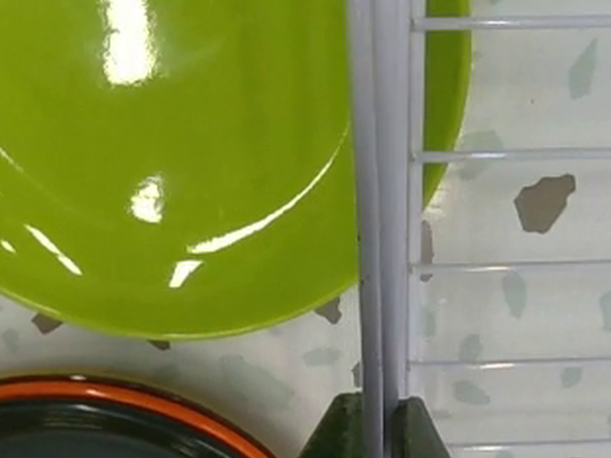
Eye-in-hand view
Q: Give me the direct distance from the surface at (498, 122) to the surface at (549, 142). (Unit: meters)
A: 0.016 m
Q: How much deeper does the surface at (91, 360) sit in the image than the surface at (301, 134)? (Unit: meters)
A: 0.039 m
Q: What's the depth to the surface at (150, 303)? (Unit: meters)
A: 0.220 m
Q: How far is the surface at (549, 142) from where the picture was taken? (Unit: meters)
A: 0.208 m
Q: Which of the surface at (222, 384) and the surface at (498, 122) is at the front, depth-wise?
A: the surface at (498, 122)
